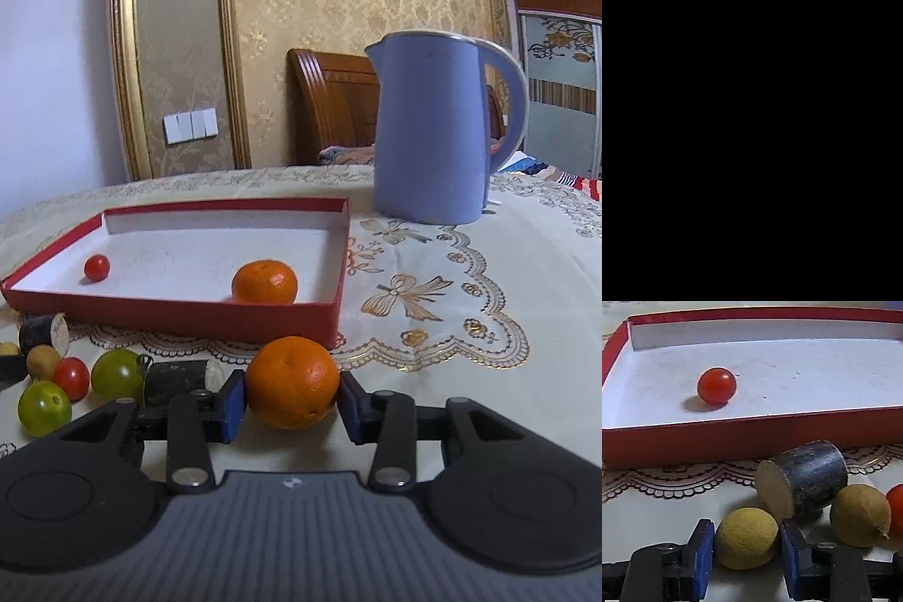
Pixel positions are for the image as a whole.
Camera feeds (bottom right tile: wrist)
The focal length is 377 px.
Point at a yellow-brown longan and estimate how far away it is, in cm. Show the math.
Position in the image: (746, 545)
Edges: (746, 507), (746, 570)
Apparent span = 570 − 507 = 63 px
Real span ≈ 2.5 cm
Depth = focal length × real span ÷ apparent span = 377 × 2.5 ÷ 63 = 15.0 cm
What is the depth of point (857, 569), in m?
0.09
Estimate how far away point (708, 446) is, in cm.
20.1
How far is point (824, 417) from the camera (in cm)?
20.0
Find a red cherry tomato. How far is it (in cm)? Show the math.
Position in the image: (717, 385)
Edges: (702, 401), (730, 371)
Apparent span = √((730 − 702)² + (401 − 371)²) = 41 px
Real span ≈ 2.9 cm
Depth = focal length × real span ÷ apparent span = 377 × 2.9 ÷ 41 = 26.7 cm
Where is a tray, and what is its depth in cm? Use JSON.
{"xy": [800, 433], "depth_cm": 20.6}
